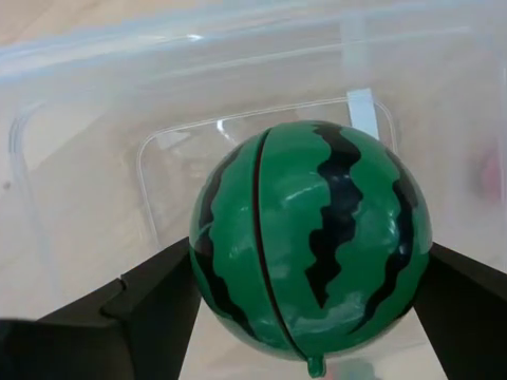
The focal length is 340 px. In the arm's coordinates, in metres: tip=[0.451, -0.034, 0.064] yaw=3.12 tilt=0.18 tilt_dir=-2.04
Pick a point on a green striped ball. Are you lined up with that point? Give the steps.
Green striped ball: pixel (311, 243)
Going straight down, the gripper lands at: (308, 253)
Error right in the picture: about -0.005 m
Error up in the picture: about 0.015 m
Picture right, in the arm's axes = (cos(yaw), sin(yaw)) = (cos(3.12), sin(3.12)) = (-1.000, 0.022)
Picture up, in the arm's axes = (-sin(yaw), cos(yaw)) = (-0.022, -1.000)
Move = error right * picture right + error up * picture up = -0.005 * (-1.000, 0.022) + 0.015 * (-0.022, -1.000) = (0.005, -0.015) m
Target = tip + move = (0.451, -0.034) + (0.005, -0.015) = (0.456, -0.049) m
Distance to move = sqrt(0.005^2 + (-0.015)^2) = 0.016 m
Lined up (within 0.02 m)? 0.016 < 0.02, so yes
